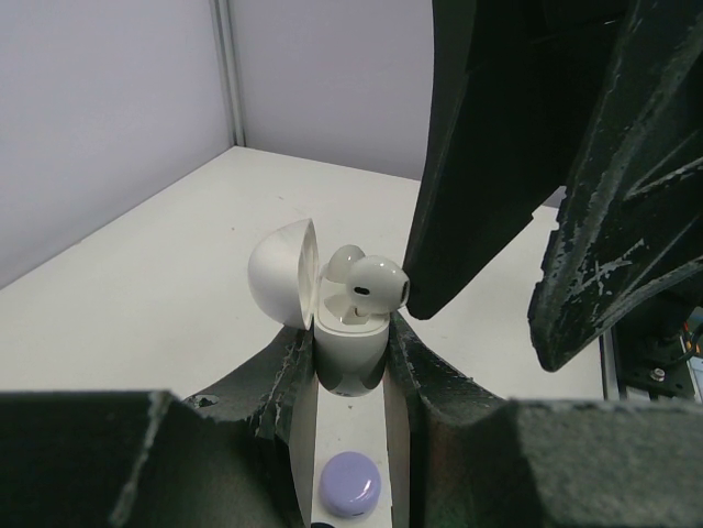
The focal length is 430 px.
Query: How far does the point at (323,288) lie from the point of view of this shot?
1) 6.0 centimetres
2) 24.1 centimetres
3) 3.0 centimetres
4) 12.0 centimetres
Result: 4)
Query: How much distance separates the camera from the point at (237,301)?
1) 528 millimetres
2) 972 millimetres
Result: 1)
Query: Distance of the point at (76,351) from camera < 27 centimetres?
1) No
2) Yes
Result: 1)
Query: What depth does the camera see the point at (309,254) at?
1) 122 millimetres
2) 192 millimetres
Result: 1)
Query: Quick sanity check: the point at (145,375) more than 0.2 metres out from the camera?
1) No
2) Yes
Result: 2)
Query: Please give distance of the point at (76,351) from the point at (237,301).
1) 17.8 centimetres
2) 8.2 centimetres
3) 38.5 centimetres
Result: 1)
